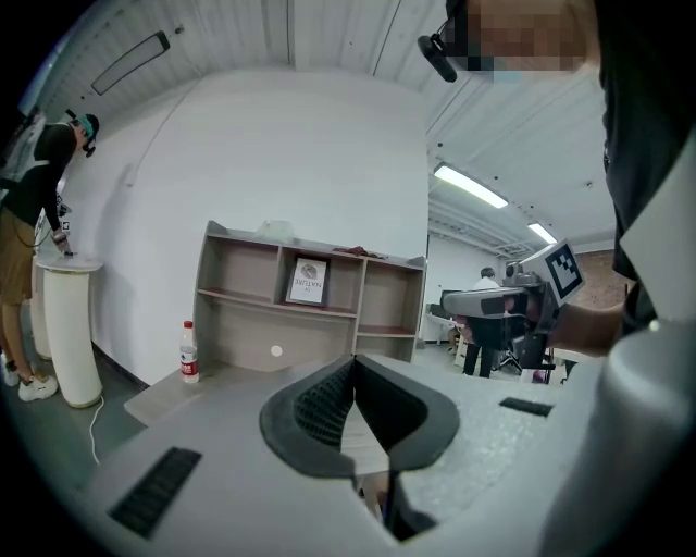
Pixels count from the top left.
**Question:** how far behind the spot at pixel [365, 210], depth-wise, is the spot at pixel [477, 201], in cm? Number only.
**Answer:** 138.8

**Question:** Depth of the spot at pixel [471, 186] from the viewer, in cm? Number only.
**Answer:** 135.2

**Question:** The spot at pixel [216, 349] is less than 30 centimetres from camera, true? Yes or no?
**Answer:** No.

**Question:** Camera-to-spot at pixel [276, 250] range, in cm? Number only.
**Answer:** 58.7

